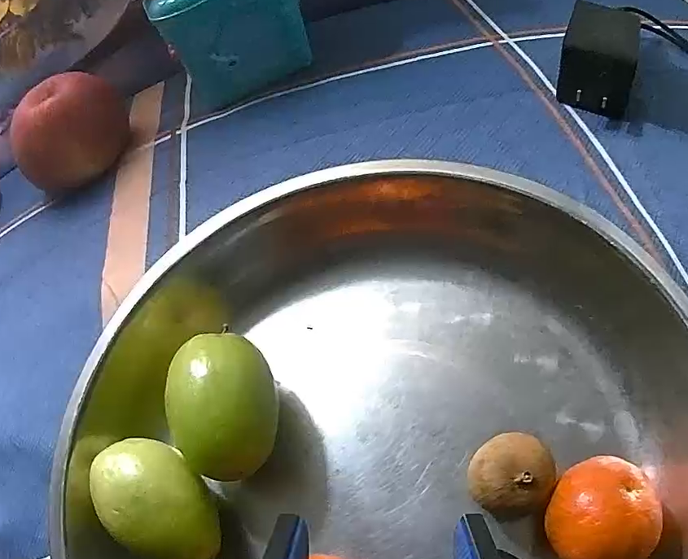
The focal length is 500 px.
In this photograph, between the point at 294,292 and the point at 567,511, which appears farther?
the point at 294,292

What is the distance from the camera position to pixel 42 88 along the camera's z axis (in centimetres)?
25.0

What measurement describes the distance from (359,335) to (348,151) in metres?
0.097

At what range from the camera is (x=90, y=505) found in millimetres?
147

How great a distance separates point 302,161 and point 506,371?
138mm

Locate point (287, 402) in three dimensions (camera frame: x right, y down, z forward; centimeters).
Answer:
(-2.0, 4.4, 17.5)

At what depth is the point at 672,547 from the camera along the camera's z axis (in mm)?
110

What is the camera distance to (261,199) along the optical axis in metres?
0.186

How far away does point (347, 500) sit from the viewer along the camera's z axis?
15.1 centimetres

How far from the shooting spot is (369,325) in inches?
7.21

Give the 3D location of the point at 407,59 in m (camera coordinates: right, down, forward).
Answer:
(0.034, -0.130, 0.271)

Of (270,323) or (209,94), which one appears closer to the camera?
(270,323)

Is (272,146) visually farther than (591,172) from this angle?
Yes

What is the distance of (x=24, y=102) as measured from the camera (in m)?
0.247

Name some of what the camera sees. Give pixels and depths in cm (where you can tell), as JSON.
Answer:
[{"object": "black charger", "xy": [598, 58], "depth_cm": 19.7}, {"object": "steel bowl", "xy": [662, 266]}, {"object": "brown kiwi", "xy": [510, 473], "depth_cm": 12.3}]

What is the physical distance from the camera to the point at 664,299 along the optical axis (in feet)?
0.434

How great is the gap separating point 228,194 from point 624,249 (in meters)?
0.172

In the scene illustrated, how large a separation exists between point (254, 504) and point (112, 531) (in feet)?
0.166
